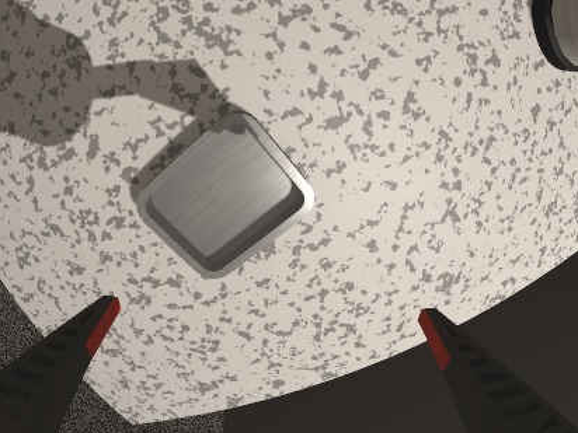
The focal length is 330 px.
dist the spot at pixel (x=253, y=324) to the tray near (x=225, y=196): 0.122 m
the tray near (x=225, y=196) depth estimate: 0.228 m
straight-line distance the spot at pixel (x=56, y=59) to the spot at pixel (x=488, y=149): 0.341 m
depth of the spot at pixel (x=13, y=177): 0.200 m
